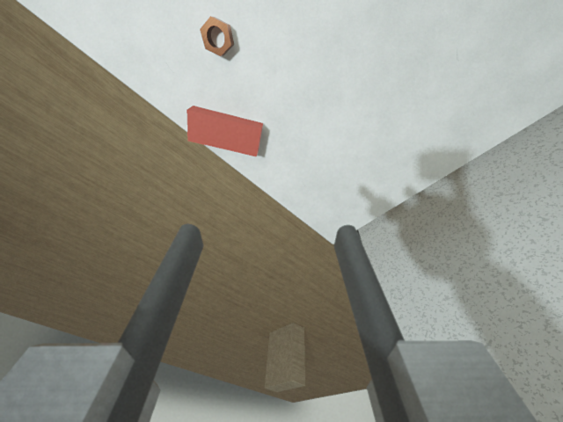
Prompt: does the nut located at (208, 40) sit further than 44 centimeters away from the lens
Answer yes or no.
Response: no

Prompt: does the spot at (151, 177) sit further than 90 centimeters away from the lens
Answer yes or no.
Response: yes

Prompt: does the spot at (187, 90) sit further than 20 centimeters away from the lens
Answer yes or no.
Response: yes

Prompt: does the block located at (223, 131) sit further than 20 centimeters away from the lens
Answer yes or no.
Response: yes

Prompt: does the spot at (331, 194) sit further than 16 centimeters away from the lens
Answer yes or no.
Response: yes

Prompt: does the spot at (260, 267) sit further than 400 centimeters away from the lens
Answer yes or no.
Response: no

